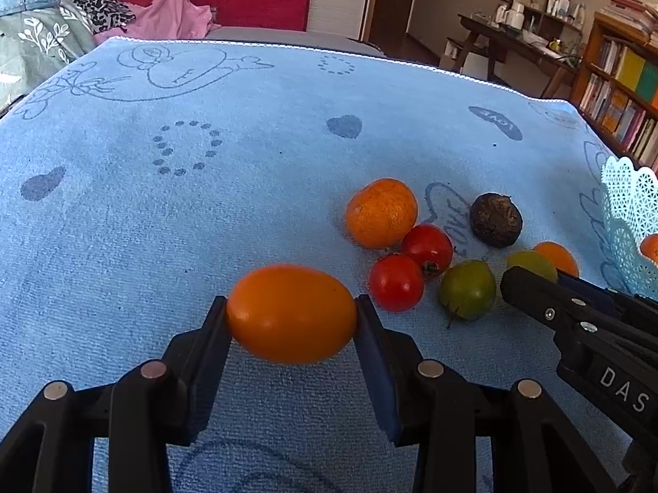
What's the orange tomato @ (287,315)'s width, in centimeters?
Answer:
4.2 cm
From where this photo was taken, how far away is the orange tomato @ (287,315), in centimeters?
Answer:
10.0 cm
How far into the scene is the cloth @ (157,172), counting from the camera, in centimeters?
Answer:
20.6 cm
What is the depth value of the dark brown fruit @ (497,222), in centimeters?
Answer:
18.9 cm
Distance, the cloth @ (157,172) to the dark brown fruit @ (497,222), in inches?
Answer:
8.6 in
